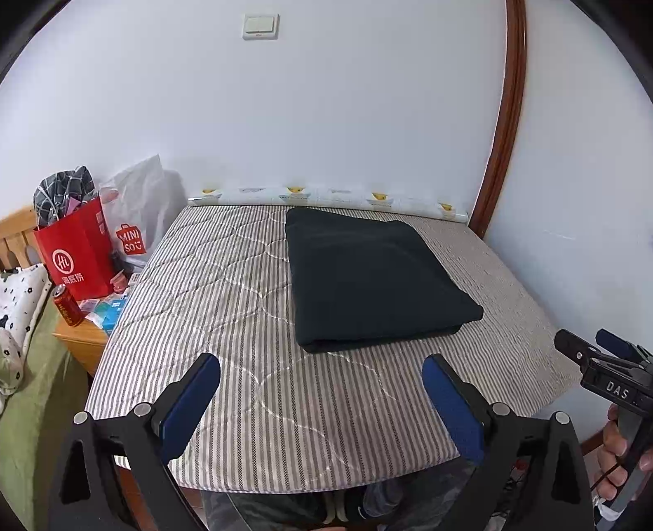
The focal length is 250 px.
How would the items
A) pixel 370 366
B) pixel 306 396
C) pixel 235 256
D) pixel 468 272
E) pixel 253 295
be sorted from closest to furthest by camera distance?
pixel 306 396
pixel 370 366
pixel 253 295
pixel 235 256
pixel 468 272

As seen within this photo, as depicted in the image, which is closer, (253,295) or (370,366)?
(370,366)

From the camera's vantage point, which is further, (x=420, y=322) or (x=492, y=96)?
(x=492, y=96)

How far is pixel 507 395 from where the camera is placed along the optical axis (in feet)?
0.891

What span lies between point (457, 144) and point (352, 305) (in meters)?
0.699

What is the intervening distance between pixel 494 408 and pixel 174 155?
2.629 ft

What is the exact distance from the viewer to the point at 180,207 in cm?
65.3

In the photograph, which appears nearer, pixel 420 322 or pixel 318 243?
pixel 420 322

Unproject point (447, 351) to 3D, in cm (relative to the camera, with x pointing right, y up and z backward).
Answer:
(18.5, -12.7, -33.7)

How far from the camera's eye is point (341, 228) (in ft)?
1.557

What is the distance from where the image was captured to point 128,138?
508 millimetres

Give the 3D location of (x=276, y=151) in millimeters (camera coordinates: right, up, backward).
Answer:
(-134, 315, -640)

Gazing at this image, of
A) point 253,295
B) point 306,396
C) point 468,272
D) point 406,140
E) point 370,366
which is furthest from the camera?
point 406,140

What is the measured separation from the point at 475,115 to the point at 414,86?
0.239 m

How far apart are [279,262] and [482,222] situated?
30.28 inches

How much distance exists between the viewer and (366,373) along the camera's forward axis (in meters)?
0.300

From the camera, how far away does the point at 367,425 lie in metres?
0.241

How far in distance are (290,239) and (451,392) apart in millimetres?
396

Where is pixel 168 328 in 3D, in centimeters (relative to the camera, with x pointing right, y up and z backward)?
(-23.1, -8.9, -31.2)

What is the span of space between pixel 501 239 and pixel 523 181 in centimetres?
23.0

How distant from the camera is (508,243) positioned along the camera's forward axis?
27.99 inches

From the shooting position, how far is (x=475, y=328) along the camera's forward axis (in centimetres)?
38.2

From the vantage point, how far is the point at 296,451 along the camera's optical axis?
0.686 ft
